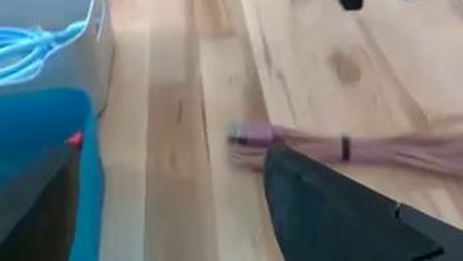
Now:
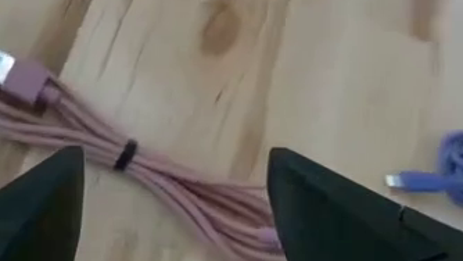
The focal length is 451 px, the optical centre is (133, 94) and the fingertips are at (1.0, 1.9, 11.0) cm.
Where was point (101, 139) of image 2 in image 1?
[324, 142]
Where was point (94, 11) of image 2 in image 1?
[267, 92]
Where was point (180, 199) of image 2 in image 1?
[404, 151]
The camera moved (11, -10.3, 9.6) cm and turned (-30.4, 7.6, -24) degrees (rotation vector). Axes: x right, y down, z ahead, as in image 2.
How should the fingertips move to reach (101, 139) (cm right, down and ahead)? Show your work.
Same point in image 1: (324, 142)
Lens distortion: small
With the camera's turn undone = (324, 142) rotated by (30.4, -7.6, 24) degrees = (279, -34)
Shift in x = 279 - 101 = 178 px
Pixels from centre = 279 - 133 = 146 px
Depth = (focal length * move right - pixels from centre * move ahead) / shift = (451 * 11 - 146 * 9.6) / 178 = (4961 - 1401.6) / 178 = 3559.4 / 178 = 20.0 cm
Right of the camera = (x - centre x) * depth / focal length = (101 - 133) * 20.0 / 451 = -1.4 cm
Down from the camera = (y - centre y) * depth / focal length = (139 - 94) * 20.0 / 451 = 2.0 cm
Offset = (right, down, depth) - fingertips = (-1.4, 2.0, 20.0) - (1.0, 1.9, 11.0) = (-2.4, 0.1, 9.0) cm
Between the fingers? no
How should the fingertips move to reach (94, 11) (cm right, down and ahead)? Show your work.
Same point in image 1: (267, 92)
Lens distortion: small
With the camera's turn undone = (267, 92) rotated by (30.4, -7.6, 24) degrees = (258, -109)
Shift in x = 258 - 94 = 164 px
Pixels from centre = 258 - 133 = 125 px
Depth = (focal length * move right - pixels from centre * move ahead) / shift = (451 * 11 - 125 * 9.6) / 164 = (4961 - 1200) / 164 = 3761 / 164 = 22.9 cm
Right of the camera = (x - centre x) * depth / focal length = (94 - 133) * 22.9 / 451 = -2.0 cm
Down from the camera = (y - centre y) * depth / focal length = (11 - 94) * 22.9 / 451 = -4.2 cm
Offset = (right, down, depth) - fingertips = (-2.0, -4.2, 22.9) - (1.0, 1.9, 11.0) = (-3.0, -6.1, 11.9) cm
Between the fingers? no
